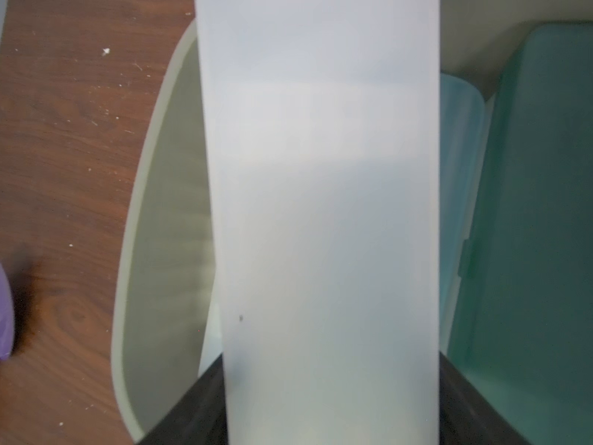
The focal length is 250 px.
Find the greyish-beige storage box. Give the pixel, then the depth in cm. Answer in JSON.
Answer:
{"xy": [162, 231], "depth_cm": 16.2}

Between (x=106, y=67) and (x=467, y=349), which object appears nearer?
(x=467, y=349)

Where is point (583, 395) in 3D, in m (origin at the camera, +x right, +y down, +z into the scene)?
(0.117, 0.066, 0.090)

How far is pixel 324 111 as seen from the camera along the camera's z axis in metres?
0.066

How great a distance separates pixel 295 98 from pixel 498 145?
0.108 meters

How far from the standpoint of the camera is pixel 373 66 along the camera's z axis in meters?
0.065

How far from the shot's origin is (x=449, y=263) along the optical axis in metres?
0.132

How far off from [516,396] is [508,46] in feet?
0.524

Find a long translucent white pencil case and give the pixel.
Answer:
[320,193]

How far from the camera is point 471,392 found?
0.196 feet

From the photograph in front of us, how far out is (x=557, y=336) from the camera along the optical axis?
0.094 metres

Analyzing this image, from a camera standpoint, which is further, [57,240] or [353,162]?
[57,240]

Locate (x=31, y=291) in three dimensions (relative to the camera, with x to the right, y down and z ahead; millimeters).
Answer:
(-270, 66, 281)

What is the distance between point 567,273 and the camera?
0.095 metres

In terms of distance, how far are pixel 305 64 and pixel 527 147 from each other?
109 mm

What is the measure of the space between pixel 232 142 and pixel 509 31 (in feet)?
0.501

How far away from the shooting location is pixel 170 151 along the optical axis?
0.157m

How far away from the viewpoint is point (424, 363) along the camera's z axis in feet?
0.214

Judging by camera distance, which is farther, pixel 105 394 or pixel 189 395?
pixel 105 394
